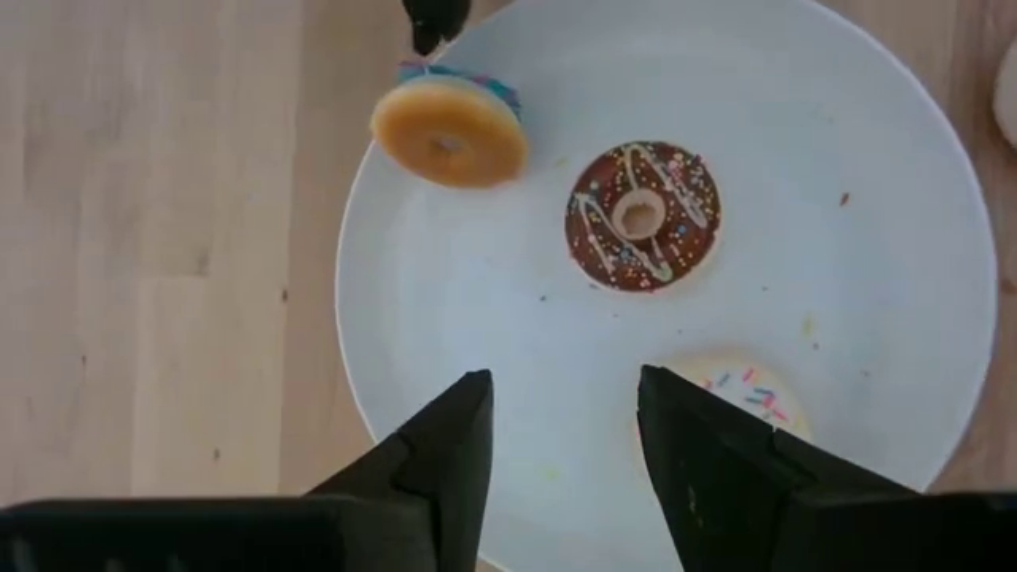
The tiny brown donut near 447,127 is approximately 1.9 in in width.
The depth of the tiny brown donut near 447,127 is 6.1 in.
